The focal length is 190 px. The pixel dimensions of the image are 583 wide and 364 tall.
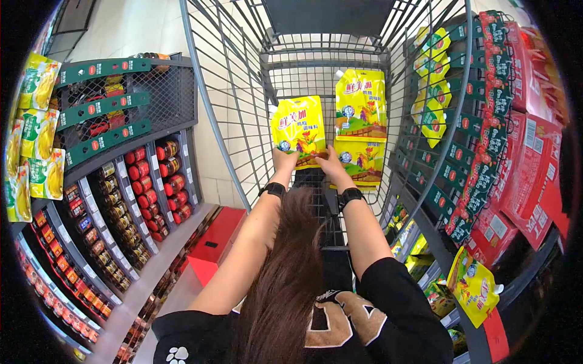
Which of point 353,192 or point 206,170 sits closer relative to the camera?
point 353,192

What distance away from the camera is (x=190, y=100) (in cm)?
96.7

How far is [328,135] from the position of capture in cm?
58.6

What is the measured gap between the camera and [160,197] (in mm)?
863

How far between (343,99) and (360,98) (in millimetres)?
54

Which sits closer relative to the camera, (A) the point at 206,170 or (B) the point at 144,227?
(B) the point at 144,227

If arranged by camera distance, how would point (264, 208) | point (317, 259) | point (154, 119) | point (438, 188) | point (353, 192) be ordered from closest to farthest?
point (317, 259), point (264, 208), point (353, 192), point (438, 188), point (154, 119)

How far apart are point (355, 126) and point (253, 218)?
39.5 cm

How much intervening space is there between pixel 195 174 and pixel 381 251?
4.000 ft

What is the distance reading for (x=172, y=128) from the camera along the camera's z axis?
2.871 ft

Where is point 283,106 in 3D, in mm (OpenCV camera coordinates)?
(-20, -203, 563)

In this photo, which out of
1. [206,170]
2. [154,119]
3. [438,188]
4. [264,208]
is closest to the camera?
[264,208]

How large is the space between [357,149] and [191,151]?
40.23 inches

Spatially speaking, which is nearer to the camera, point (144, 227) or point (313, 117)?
point (313, 117)

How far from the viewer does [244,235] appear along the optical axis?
30.4cm

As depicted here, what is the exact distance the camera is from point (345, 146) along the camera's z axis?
22.06 inches

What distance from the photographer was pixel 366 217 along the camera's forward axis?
338mm

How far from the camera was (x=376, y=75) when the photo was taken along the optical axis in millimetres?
497

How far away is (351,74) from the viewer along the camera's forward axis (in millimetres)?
502

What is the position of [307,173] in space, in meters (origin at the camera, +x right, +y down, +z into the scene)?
(0.097, 0.011, 1.031)

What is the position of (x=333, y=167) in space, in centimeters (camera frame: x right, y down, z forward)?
(11.4, -0.8, 48.5)

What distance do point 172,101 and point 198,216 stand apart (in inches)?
31.15

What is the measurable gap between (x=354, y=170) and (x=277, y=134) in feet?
0.886
